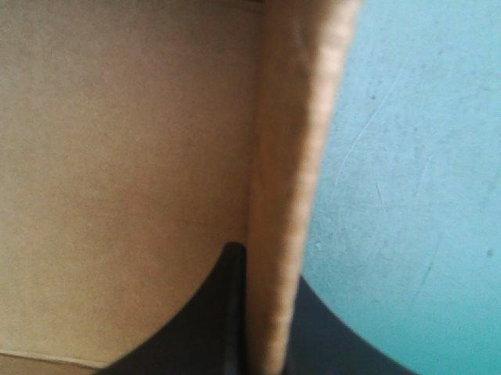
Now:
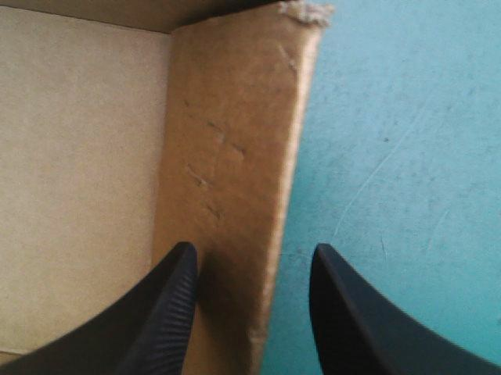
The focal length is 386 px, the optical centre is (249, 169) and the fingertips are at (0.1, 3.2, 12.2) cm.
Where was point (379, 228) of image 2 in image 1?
[374, 176]
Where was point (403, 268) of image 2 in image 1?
[398, 211]
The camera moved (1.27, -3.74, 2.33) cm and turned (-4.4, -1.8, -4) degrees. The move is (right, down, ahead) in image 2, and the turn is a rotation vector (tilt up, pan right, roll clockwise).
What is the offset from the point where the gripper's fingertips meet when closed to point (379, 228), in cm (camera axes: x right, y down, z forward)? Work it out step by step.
Same point in image 1: (374, 176)
Lens distortion: small
Without the rotation = (374, 176) rotated by (4.4, 1.8, 4) degrees = (388, 156)
Parallax in y = 156 - 228 = -72 px
Pixels from centre = 156 - 169 = -13 px
Depth = (focal length * move down - pixels from centre * move ahead) / parallax = (386 * (-3.74) - (-13) * 2.33) / (-72) = (-1443.64 - (-30.29)) / (-72) = -1413.35 / (-72) = 19.6 cm
Right of the camera = (x - centre x) * depth / focal length = (379 - 249) * 19.6 / 386 = 6.6 cm
Down from the camera = (y - centre y) * depth / focal length = (228 - 169) * 19.6 / 386 = 3.0 cm
Offset = (right, down, depth) - fingertips = (6.6, 3.0, 19.6) - (0.1, 3.2, 12.2) = (6.5, -0.2, 7.4) cm
Would closing now pinch that exact spot? no
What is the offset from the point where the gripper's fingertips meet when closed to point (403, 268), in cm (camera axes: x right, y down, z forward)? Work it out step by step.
Same point in image 1: (398, 211)
Lens distortion: small
Without the rotation = (398, 211) rotated by (4.4, 1.8, 4) degrees = (409, 192)
Parallax in y = 192 - 268 = -76 px
Pixels from centre = 192 - 169 = 23 px
Depth = (focal length * move down - pixels from centre * move ahead) / parallax = (386 * (-3.74) - 23 * 2.33) / (-76) = (-1443.64 - 53.59) / (-76) = -1497.23 / (-76) = 19.7 cm
Right of the camera = (x - centre x) * depth / focal length = (403 - 249) * 19.7 / 386 = 7.9 cm
Down from the camera = (y - centre y) * depth / focal length = (268 - 169) * 19.7 / 386 = 5.1 cm
Offset = (right, down, depth) - fingertips = (7.9, 5.1, 19.7) - (0.1, 3.2, 12.2) = (7.8, 1.9, 7.5) cm
Would closing now pinch that exact spot? no
